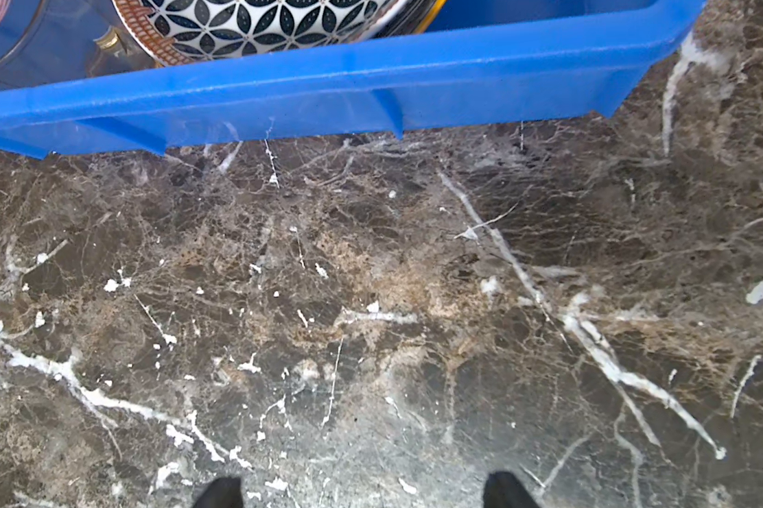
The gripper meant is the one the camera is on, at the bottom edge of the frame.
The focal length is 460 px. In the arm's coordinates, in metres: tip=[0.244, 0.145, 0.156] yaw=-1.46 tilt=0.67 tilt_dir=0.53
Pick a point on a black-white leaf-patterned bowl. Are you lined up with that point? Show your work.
Black-white leaf-patterned bowl: at (193, 16)
Where the gripper would land if lowered straight down: (449, 384)
Offset right in the image ≈ -0.128 m
Offset up in the image ≈ 0.185 m
Image right, in the arm's axes = (cos(yaw), sin(yaw)) = (cos(-1.46), sin(-1.46)) = (0.111, -0.994)
Image up, in the arm's axes = (-sin(yaw), cos(yaw)) = (0.994, 0.111)
Move = offset right * image right + offset up * image up = -0.128 * (0.111, -0.994) + 0.185 * (0.994, 0.111) = (0.170, 0.148) m
New position = tip + move = (0.244, 0.145) + (0.170, 0.148) = (0.414, 0.293) m
Distance to move = sqrt(0.170^2 + 0.148^2) = 0.225 m
Lined up (within 0.02 m)? 0.225 >= 0.02, so no
